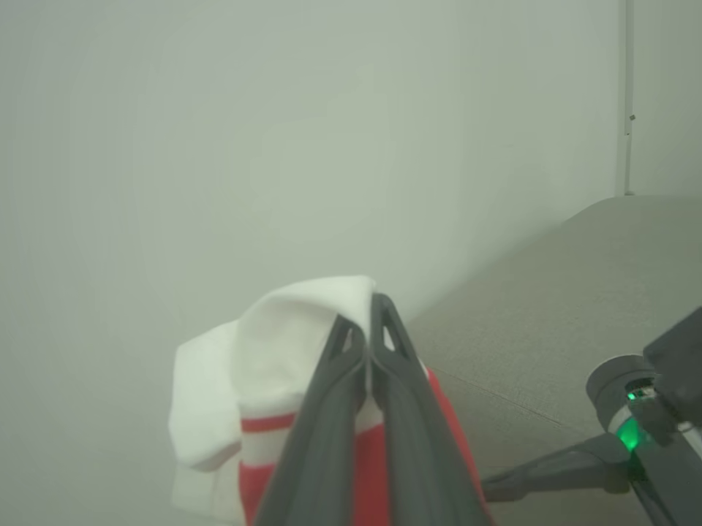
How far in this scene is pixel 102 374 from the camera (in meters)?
0.523

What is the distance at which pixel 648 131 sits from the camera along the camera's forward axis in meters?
1.230

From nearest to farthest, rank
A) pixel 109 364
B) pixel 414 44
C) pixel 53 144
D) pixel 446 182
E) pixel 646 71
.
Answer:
1. pixel 53 144
2. pixel 109 364
3. pixel 414 44
4. pixel 446 182
5. pixel 646 71

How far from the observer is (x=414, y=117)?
78.2cm

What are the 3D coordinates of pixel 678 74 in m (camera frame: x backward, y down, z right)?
(-1.114, -0.651, 1.120)

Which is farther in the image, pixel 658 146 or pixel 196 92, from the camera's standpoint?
pixel 658 146

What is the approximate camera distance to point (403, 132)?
30.33 inches

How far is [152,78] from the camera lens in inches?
19.98

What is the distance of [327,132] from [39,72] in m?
0.408

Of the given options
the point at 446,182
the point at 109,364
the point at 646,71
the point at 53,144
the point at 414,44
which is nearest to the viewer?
the point at 53,144

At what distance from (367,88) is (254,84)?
0.743 ft

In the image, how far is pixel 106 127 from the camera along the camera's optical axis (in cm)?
48.6

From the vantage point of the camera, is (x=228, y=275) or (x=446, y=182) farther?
(x=446, y=182)

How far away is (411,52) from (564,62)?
0.699m

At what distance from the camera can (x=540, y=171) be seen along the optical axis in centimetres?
114.2

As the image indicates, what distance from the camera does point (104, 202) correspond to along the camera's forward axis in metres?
0.498

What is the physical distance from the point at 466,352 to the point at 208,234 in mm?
457

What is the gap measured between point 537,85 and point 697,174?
712 mm

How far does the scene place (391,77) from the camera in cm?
72.7

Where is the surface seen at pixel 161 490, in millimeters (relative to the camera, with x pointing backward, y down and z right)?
(-575, 375, -311)

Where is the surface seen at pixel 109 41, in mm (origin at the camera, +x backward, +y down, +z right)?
(-473, -286, -310)

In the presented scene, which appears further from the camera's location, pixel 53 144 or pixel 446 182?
pixel 446 182

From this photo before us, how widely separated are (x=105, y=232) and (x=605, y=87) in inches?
65.75
